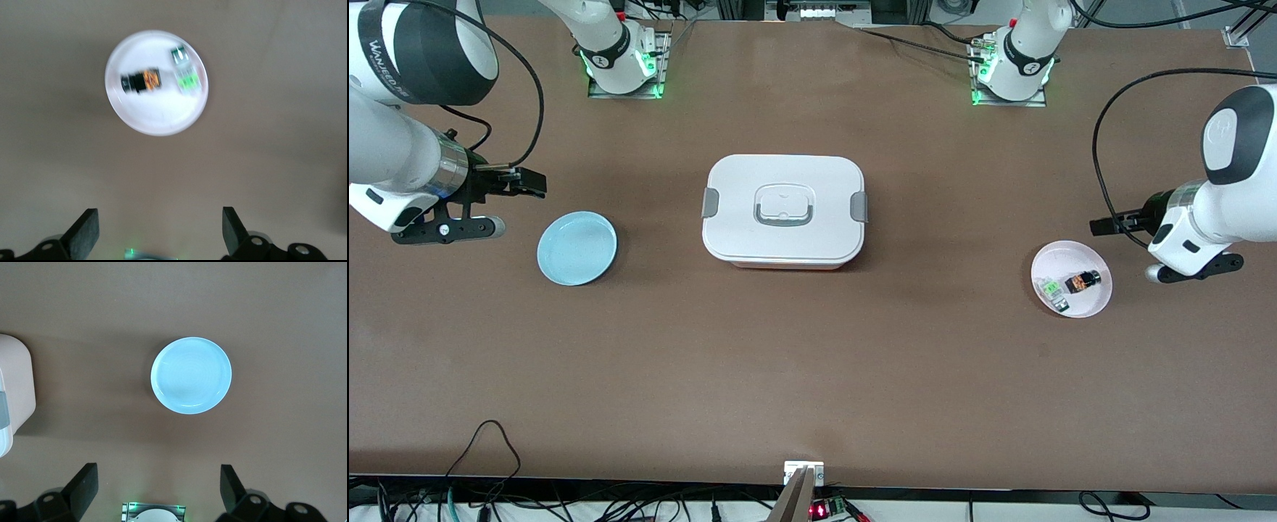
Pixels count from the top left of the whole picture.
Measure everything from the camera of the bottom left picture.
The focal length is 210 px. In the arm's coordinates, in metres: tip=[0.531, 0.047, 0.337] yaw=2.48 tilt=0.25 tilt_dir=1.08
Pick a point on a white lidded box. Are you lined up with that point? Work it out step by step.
White lidded box: at (13, 397)
Where the gripper would land: (161, 366)
Offset right in the image ≈ -0.277 m
Offset up in the image ≈ -0.030 m
Image right, in the arm's axes = (cos(yaw), sin(yaw)) = (cos(2.48), sin(2.48)) = (-0.789, 0.614)
Image up, in the arm's axes = (-sin(yaw), cos(yaw)) = (-0.614, -0.789)
Move = offset right * image right + offset up * image up = -0.277 * (-0.789, 0.614) + (-0.030) * (-0.614, -0.789) = (0.237, -0.146) m
Target = tip + move = (0.531, 0.047) + (0.237, -0.146) = (0.768, -0.099) m
Distance to move = sqrt(0.237^2 + (-0.146)^2) = 0.278 m
Lined up (within 0.02 m)? 0.278 >= 0.02, so no
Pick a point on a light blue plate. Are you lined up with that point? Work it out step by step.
Light blue plate: at (191, 375)
Where the gripper would land: (161, 366)
Offset right in the image ≈ 0.068 m
Offset up in the image ≈ -0.023 m
Image right, in the arm's axes = (cos(yaw), sin(yaw)) = (cos(2.48), sin(2.48)) = (-0.789, 0.614)
Image up, in the arm's axes = (-sin(yaw), cos(yaw)) = (-0.614, -0.789)
Move = offset right * image right + offset up * image up = 0.068 * (-0.789, 0.614) + (-0.023) * (-0.614, -0.789) = (-0.040, 0.060) m
Target = tip + move = (0.531, 0.047) + (-0.040, 0.060) = (0.491, 0.107) m
Distance to move = sqrt((-0.040)^2 + 0.060^2) = 0.072 m
Lined up (within 0.02 m)? 0.072 >= 0.02, so no
